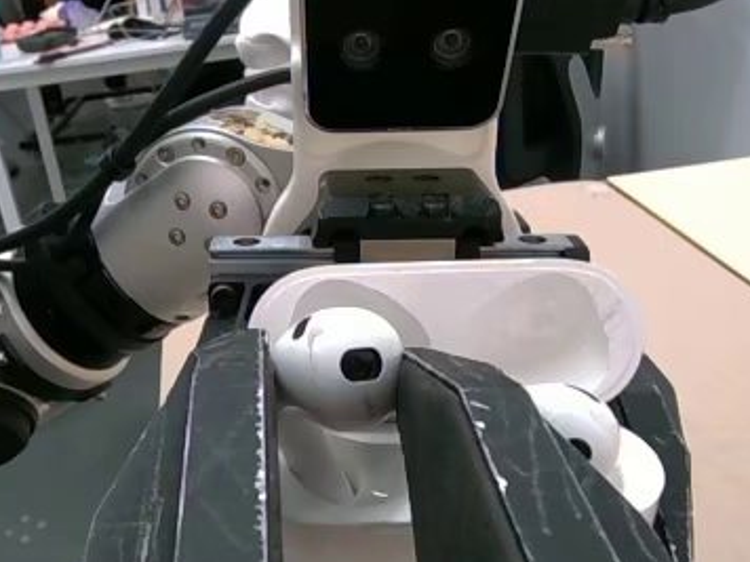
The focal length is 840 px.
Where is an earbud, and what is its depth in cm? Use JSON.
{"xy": [336, 360], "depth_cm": 9.9}
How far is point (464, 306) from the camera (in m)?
0.124
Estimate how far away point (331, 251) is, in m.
0.166
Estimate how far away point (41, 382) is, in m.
0.306
